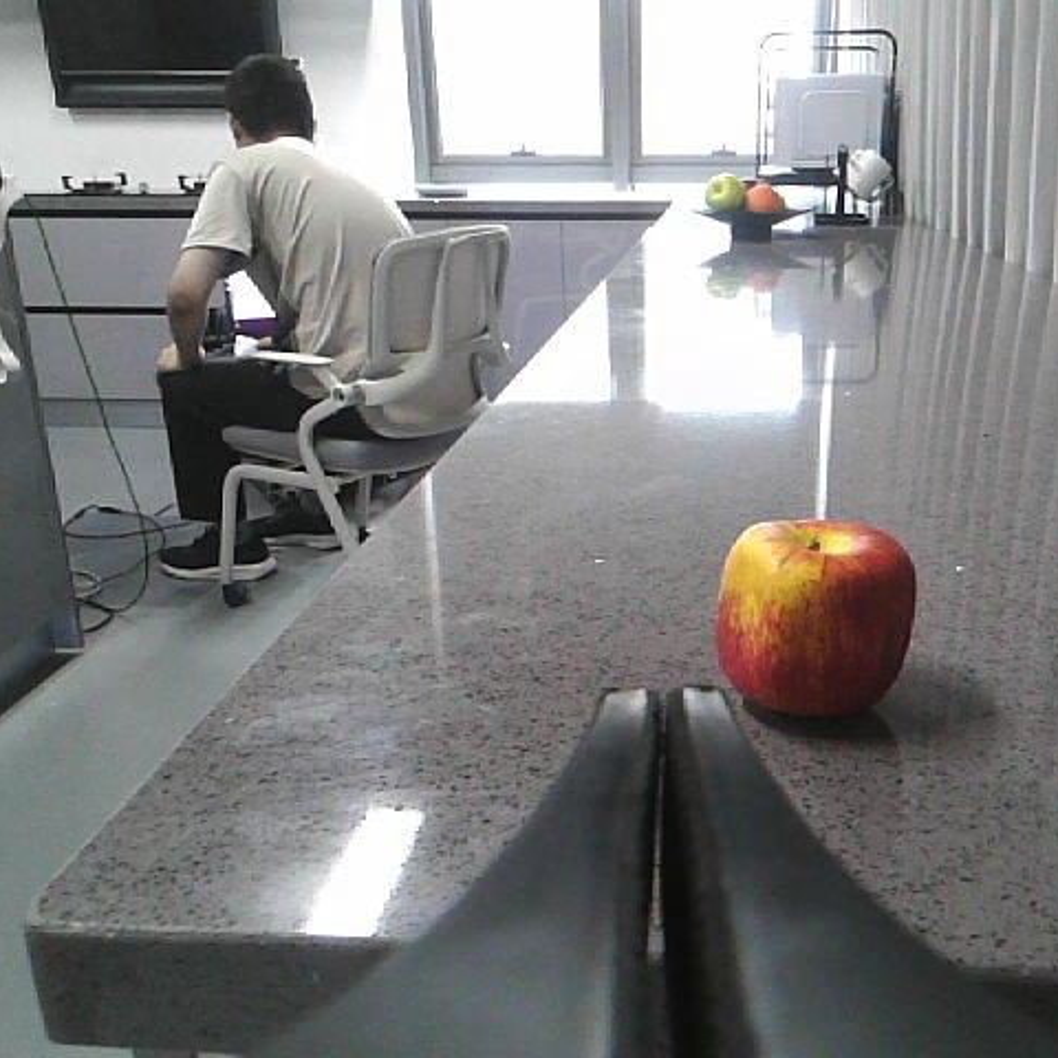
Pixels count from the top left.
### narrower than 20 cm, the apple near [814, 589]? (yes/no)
yes

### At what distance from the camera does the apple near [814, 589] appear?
about 36.5 cm

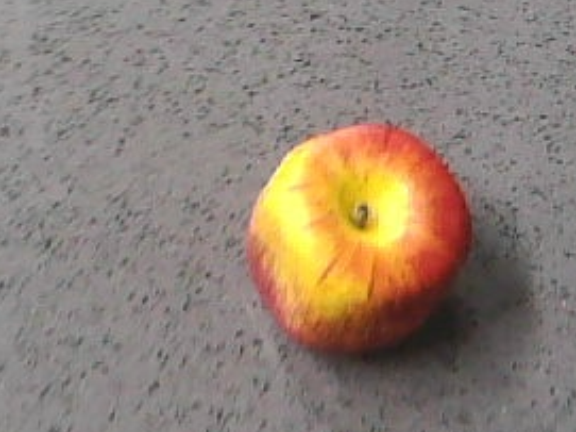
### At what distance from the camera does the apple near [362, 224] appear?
about 32.6 cm

